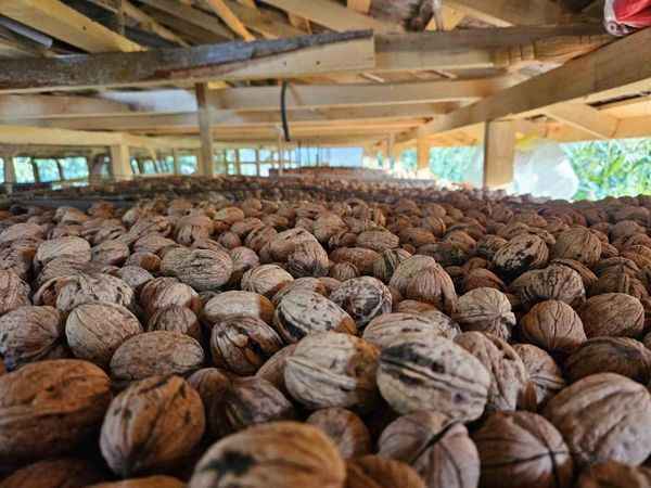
Input: Tell me the distance between the wooden plank at (205, 132) and the black wire at (284, 112).
Output: 0.29m.
